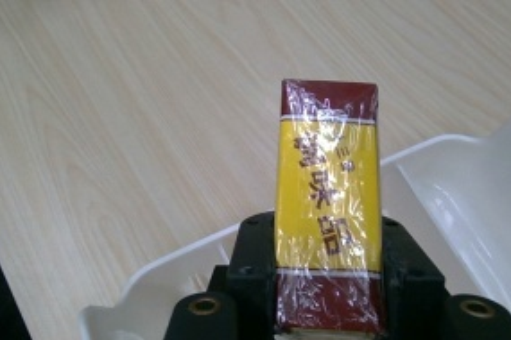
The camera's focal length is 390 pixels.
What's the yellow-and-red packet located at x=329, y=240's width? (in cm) approx. 2.3 cm
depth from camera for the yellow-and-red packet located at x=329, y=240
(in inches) approx. 3.4 in
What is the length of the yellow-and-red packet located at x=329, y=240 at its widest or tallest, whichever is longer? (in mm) approx. 62 mm
